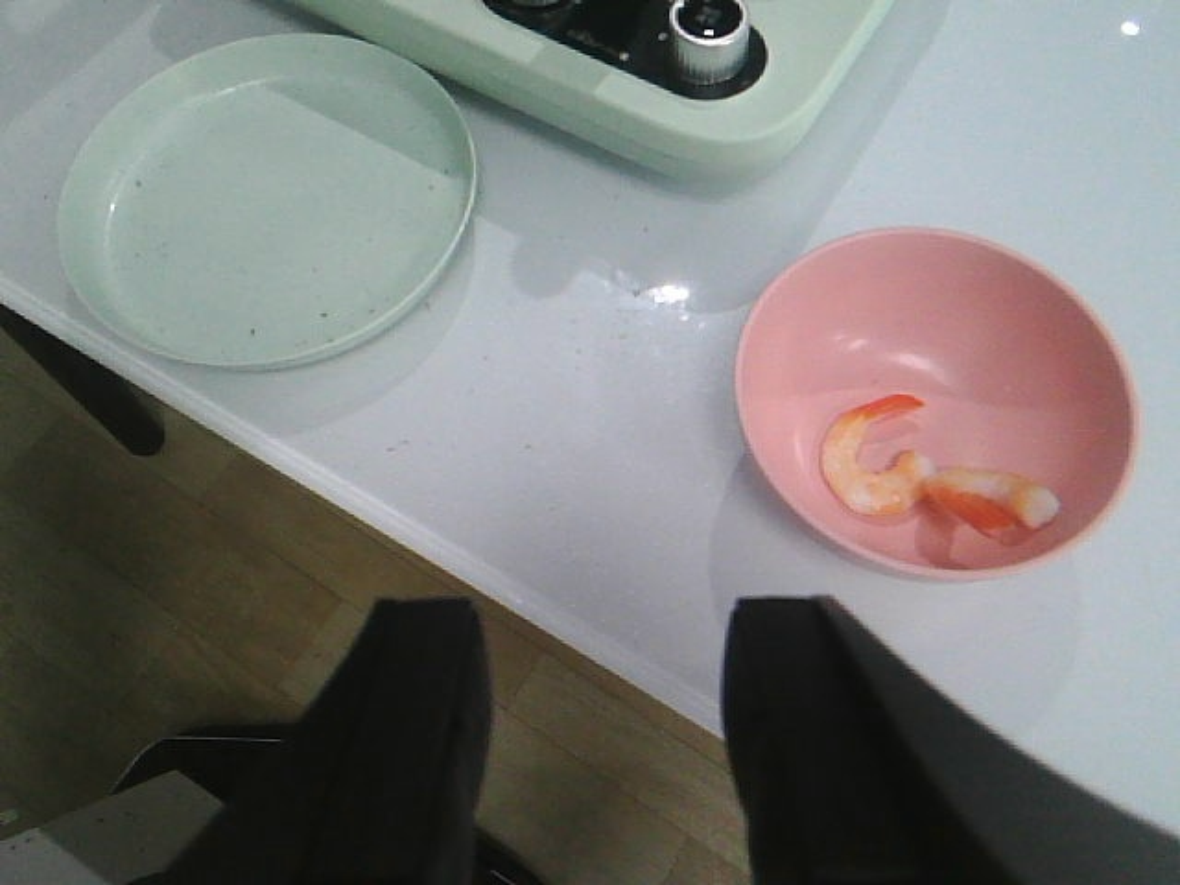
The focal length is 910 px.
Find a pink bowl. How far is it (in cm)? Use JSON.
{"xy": [944, 318], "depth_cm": 36.0}
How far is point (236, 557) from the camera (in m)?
1.178
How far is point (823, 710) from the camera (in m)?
0.092
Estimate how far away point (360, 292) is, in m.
0.401
